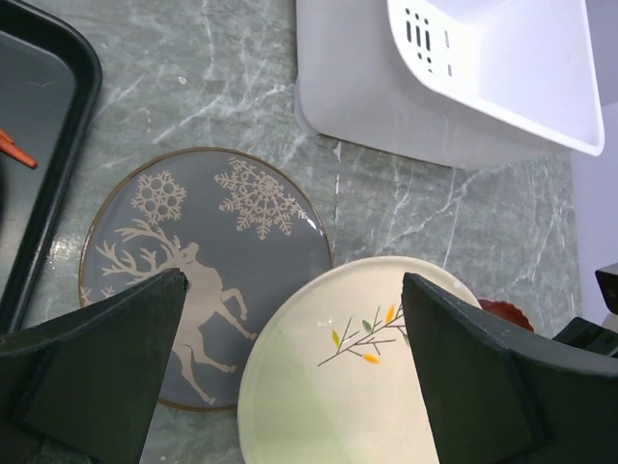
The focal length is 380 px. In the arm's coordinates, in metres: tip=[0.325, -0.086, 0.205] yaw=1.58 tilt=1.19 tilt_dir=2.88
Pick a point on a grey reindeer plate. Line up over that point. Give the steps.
Grey reindeer plate: pixel (213, 213)
Going straight down, the gripper lands at: (168, 298)
Offset right in the image ≈ 0.029 m
Offset up in the image ≈ 0.073 m
Image right, in the arm's axes = (cos(yaw), sin(yaw)) = (cos(1.58), sin(1.58)) = (-0.009, 1.000)
Image up, in the arm's axes = (-sin(yaw), cos(yaw)) = (-1.000, -0.009)
Move = offset right * image right + offset up * image up = 0.029 * (-0.009, 1.000) + 0.073 * (-1.000, -0.009) = (-0.073, 0.028) m
New position = tip + move = (0.325, -0.086) + (-0.073, 0.028) = (0.252, -0.058) m
Length of the move = sqrt((-0.073)^2 + 0.028^2) = 0.078 m
Lined up already (within 0.02 m)? 0.078 >= 0.02, so no
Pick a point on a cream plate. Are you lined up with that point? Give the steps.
Cream plate: pixel (331, 389)
Going straight down, the gripper lands at: (168, 298)
Offset right in the image ≈ 0.102 m
Offset up in the image ≈ -0.065 m
Image right, in the arm's axes = (cos(yaw), sin(yaw)) = (cos(1.58), sin(1.58)) = (-0.009, 1.000)
Image up, in the arm's axes = (-sin(yaw), cos(yaw)) = (-1.000, -0.009)
Move = offset right * image right + offset up * image up = 0.102 * (-0.009, 1.000) + (-0.065) * (-1.000, -0.009) = (0.064, 0.103) m
New position = tip + move = (0.325, -0.086) + (0.064, 0.103) = (0.389, 0.017) m
Length of the move = sqrt(0.064^2 + 0.103^2) = 0.121 m
Lined up (within 0.02 m)? 0.121 >= 0.02, so no
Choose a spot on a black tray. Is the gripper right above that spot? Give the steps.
Black tray: pixel (50, 67)
Going straight down, the gripper lands at: (168, 298)
Offset right in the image ≈ -0.103 m
Offset up in the image ≈ 0.164 m
Image right, in the arm's axes = (cos(yaw), sin(yaw)) = (cos(1.58), sin(1.58)) = (-0.009, 1.000)
Image up, in the arm's axes = (-sin(yaw), cos(yaw)) = (-1.000, -0.009)
Move = offset right * image right + offset up * image up = -0.103 * (-0.009, 1.000) + 0.164 * (-1.000, -0.009) = (-0.163, -0.104) m
New position = tip + move = (0.325, -0.086) + (-0.163, -0.104) = (0.162, -0.190) m
Length of the move = sqrt((-0.163)^2 + (-0.104)^2) = 0.193 m
Lined up (within 0.02 m)? 0.193 >= 0.02, so no
